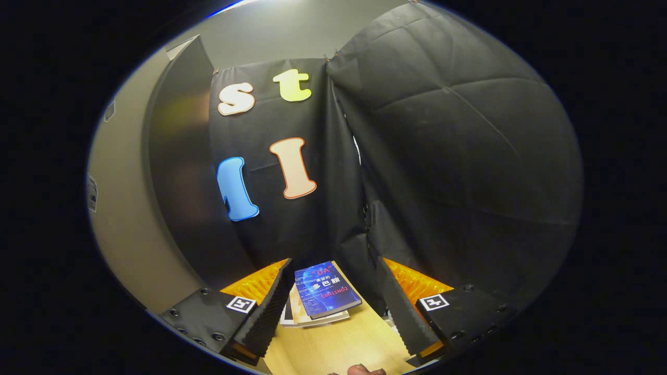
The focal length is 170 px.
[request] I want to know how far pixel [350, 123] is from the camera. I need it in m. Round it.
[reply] around 0.74 m
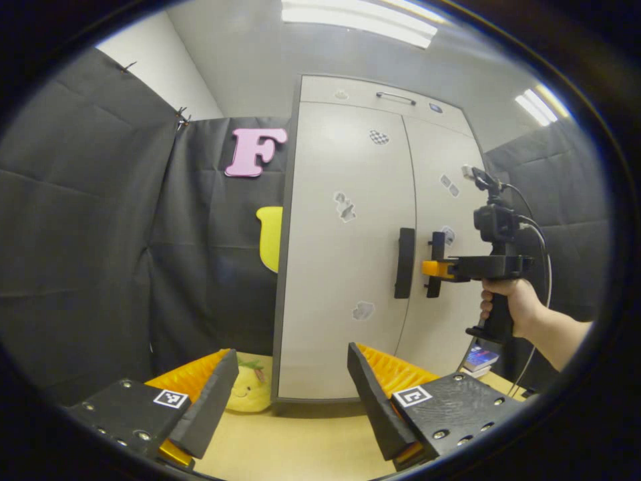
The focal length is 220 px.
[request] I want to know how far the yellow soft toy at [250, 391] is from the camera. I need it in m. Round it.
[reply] around 0.41 m
